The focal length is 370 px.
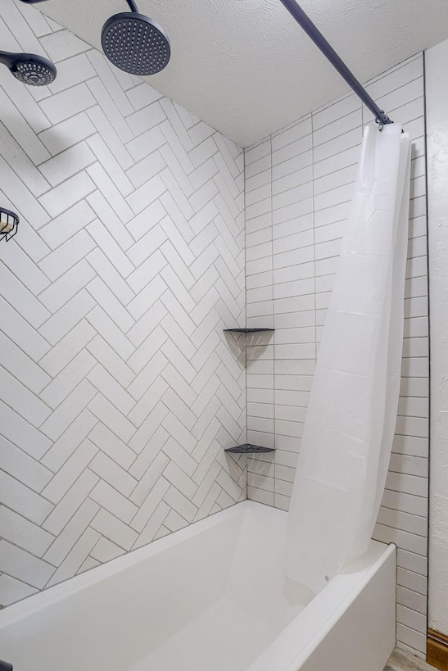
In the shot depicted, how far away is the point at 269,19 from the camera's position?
1435 mm

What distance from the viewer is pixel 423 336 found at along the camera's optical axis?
1516 mm

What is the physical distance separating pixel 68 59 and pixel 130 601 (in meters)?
2.09

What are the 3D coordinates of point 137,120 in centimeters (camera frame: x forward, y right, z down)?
(168, -38, -95)

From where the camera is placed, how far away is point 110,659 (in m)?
1.30

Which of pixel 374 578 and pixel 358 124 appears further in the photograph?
pixel 358 124

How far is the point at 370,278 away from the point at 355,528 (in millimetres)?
950

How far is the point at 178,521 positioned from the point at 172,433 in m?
0.42

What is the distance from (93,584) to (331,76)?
2.30 metres

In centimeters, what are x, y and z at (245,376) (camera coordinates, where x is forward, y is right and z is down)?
(217, 12, 24)

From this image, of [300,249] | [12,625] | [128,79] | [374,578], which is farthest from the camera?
[300,249]

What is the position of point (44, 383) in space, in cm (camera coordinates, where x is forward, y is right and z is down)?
(132, -64, 17)

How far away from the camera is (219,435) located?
6.49ft

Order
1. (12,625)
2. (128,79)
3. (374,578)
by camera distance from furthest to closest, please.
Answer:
(128,79)
(374,578)
(12,625)

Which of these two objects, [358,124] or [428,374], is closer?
[428,374]

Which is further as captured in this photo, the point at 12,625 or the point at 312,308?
the point at 312,308

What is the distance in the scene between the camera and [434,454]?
145 cm

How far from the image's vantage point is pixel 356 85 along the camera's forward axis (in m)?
1.31

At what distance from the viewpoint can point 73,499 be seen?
1372 mm

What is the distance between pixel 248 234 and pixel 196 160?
1.64ft

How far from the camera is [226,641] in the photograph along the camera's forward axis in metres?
1.53

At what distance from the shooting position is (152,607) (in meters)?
1.47

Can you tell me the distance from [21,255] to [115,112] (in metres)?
0.76
